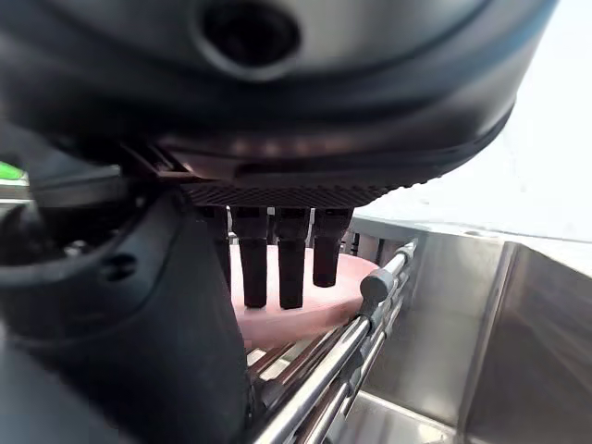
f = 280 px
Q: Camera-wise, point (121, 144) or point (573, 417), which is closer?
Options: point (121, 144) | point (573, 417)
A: point (121, 144)
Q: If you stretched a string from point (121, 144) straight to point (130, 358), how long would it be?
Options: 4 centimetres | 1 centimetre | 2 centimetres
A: 4 centimetres
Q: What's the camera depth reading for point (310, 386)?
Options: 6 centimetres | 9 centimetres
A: 9 centimetres
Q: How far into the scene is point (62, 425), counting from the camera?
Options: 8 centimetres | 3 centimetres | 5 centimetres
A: 5 centimetres
